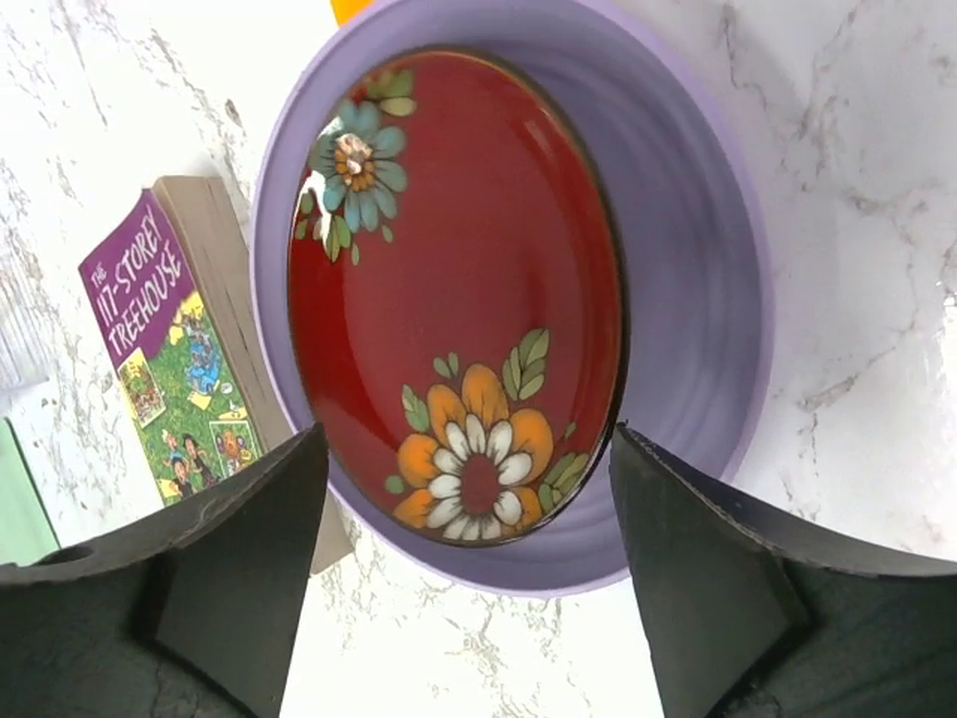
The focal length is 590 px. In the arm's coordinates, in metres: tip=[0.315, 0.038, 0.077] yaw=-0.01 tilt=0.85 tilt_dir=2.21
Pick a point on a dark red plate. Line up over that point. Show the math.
Dark red plate: pixel (456, 314)
Going straight down, the gripper lands at: (522, 413)
Gap right in the picture: about -0.026 m
Gap up in the picture: about 0.027 m
Picture right, in the arm's axes = (cos(yaw), sin(yaw)) = (cos(-0.01), sin(-0.01)) = (1.000, -0.010)
Picture up, in the arm's axes = (-sin(yaw), cos(yaw)) = (0.010, 1.000)
Move = gap right * picture right + gap up * picture up = -0.026 * (1.000, -0.010) + 0.027 * (0.010, 1.000) = (-0.026, 0.027) m
Goal = tip + move = (0.315, 0.038) + (-0.026, 0.027) = (0.289, 0.065) m
Distance to move = sqrt((-0.026)^2 + 0.027^2) = 0.037 m
Already lined up (within 0.02 m)? 0.037 >= 0.02, so no
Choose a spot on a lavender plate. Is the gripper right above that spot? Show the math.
Lavender plate: pixel (699, 307)
Going straight down, the gripper lands at: (522, 413)
Gap right in the picture: about 0.040 m
Gap up in the picture: about 0.030 m
Picture right, in the arm's axes = (cos(yaw), sin(yaw)) = (cos(-0.01), sin(-0.01)) = (1.000, -0.010)
Picture up, in the arm's axes = (-sin(yaw), cos(yaw)) = (0.010, 1.000)
Move = gap right * picture right + gap up * picture up = 0.040 * (1.000, -0.010) + 0.030 * (0.010, 1.000) = (0.040, 0.030) m
Goal = tip + move = (0.315, 0.038) + (0.040, 0.030) = (0.355, 0.068) m
Distance to move = sqrt(0.040^2 + 0.030^2) = 0.050 m
Lined up (within 0.02 m)? 0.050 >= 0.02, so no
